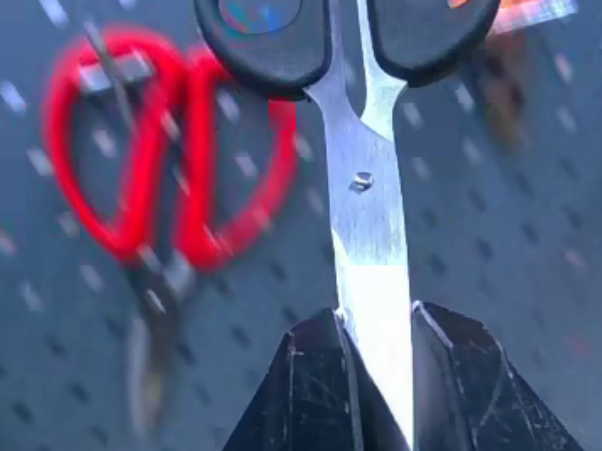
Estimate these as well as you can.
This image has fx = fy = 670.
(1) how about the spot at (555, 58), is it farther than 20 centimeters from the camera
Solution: yep
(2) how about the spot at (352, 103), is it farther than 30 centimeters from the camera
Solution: nope
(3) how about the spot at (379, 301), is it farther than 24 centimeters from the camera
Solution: nope
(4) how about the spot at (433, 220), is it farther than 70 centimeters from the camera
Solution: nope
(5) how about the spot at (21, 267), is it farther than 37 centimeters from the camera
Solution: nope
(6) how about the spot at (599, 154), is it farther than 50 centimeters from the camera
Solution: nope
